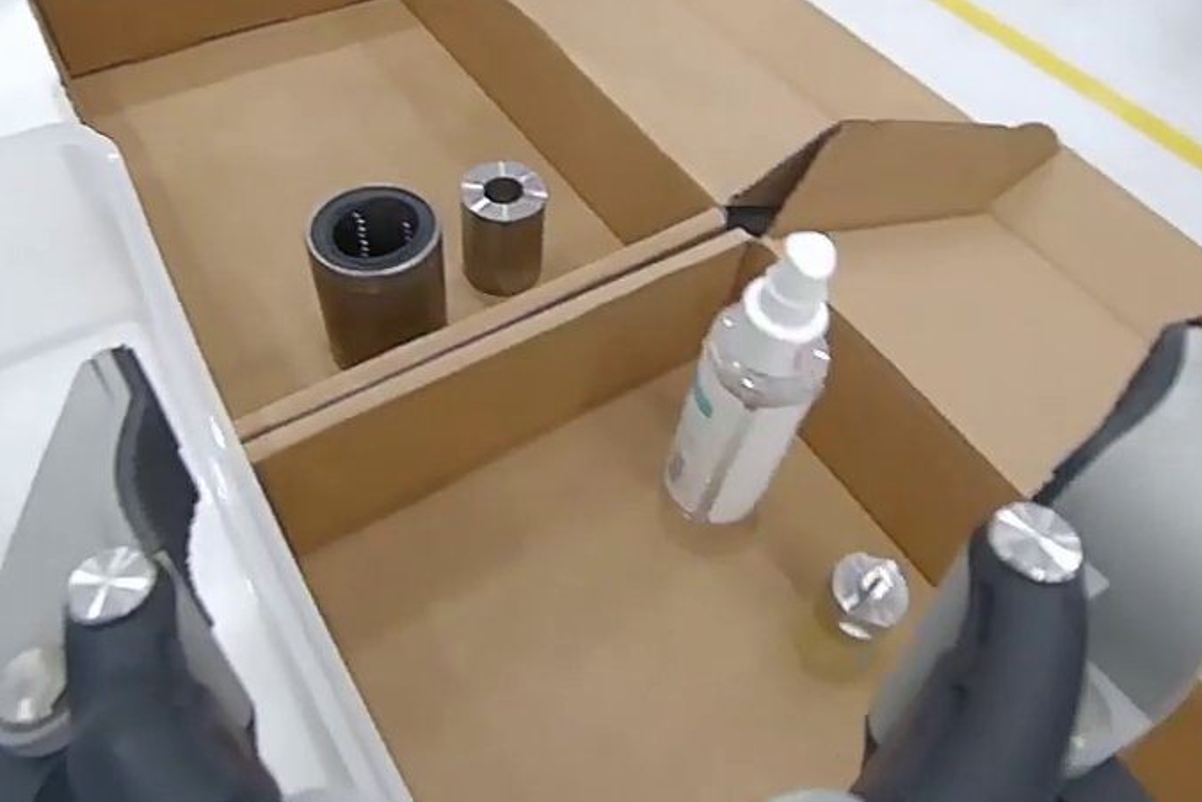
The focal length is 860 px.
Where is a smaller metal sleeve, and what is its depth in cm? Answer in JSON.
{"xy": [500, 224], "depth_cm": 37.2}
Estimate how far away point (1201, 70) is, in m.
1.920
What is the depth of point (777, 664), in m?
0.309
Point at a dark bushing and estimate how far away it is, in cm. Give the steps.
Pixel: (372, 271)
Endpoints: (315, 286), (442, 259)
Size in the image = √((442 - 315)² + (286 - 259)²) = 130 px
True size ≈ 4.8 cm
Distance from the camera = focal length × true size / size in the image = 860 × 4.8 / 130 = 31.8 cm
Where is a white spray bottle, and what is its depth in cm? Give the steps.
Pixel: (745, 404)
Endpoints: (700, 349), (812, 404)
Size in the image = √((812 - 700)² + (404 - 349)²) = 125 px
True size ≈ 4.0 cm
Distance from the camera = focal length × true size / size in the image = 860 × 4.0 / 125 = 27.5 cm
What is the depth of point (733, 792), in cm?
28.0
